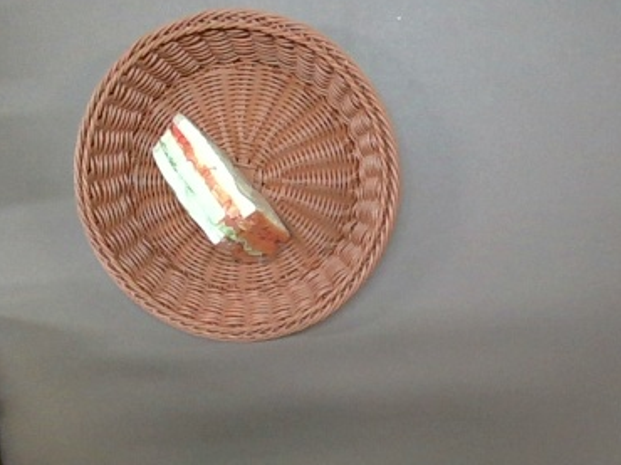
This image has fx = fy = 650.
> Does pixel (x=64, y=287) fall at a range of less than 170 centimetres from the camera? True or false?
true
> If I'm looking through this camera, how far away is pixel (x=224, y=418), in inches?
approximately 26.5 inches
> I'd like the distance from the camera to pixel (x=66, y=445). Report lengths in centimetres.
approximately 68.3 centimetres
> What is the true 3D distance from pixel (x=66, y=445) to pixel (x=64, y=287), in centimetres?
approximately 17.1 centimetres
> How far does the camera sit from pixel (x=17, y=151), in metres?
approximately 0.651 metres
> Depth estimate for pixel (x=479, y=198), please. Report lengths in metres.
approximately 0.639 metres
